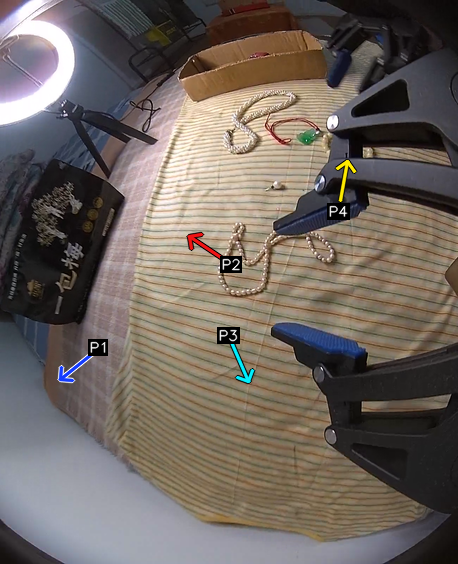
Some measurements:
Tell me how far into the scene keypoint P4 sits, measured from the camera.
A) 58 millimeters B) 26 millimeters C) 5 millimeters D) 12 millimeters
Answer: A
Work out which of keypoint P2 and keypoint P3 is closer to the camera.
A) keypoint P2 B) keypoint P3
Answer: B
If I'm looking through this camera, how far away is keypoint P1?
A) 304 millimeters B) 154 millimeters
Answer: A
